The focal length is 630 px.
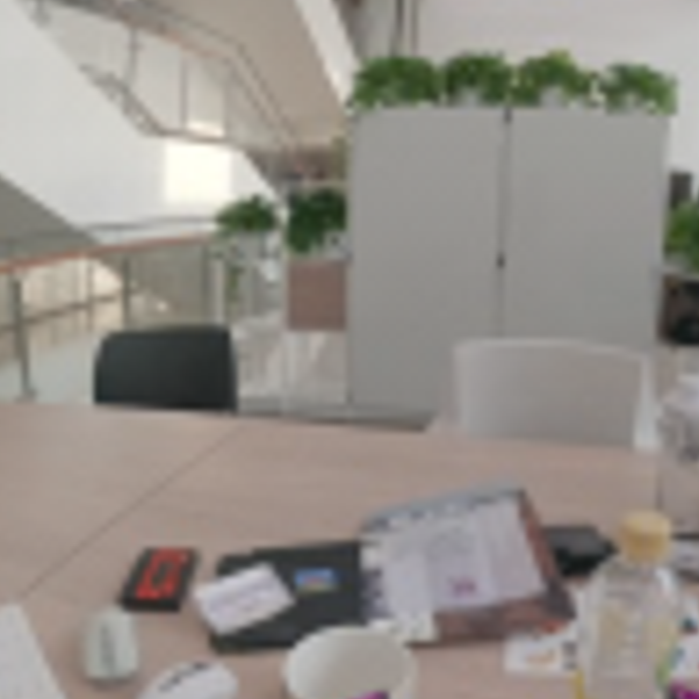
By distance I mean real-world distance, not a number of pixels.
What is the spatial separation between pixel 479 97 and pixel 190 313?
10.448 ft

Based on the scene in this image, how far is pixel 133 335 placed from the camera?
178.9cm

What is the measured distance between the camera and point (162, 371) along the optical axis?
1745 mm

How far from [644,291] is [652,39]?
5740mm

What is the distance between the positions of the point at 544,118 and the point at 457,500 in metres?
2.622

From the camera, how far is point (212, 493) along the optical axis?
924mm

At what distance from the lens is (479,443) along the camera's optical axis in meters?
1.086

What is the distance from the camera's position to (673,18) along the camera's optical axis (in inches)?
256.44

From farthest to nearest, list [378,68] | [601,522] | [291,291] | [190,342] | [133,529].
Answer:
1. [291,291]
2. [378,68]
3. [190,342]
4. [133,529]
5. [601,522]

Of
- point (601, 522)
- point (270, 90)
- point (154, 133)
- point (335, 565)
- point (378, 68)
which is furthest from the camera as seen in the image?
point (270, 90)

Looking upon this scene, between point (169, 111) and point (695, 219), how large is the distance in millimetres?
4417

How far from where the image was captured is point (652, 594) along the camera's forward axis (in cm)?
29.8

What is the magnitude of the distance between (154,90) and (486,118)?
3389 mm

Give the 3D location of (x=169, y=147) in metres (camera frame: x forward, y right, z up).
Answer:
(5.116, -1.640, 1.758)

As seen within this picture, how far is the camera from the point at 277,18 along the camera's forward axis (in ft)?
19.659

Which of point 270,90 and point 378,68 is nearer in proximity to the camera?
point 378,68

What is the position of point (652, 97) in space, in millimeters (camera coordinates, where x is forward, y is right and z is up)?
(2806, 1438, 1370)

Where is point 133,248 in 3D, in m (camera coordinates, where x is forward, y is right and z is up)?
(4.677, -1.719, 0.820)

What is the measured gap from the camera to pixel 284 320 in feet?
11.762

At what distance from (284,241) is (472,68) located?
138.1cm

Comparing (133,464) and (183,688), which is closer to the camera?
(183,688)

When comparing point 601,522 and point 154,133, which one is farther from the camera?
point 154,133

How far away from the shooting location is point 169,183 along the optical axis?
5137 mm
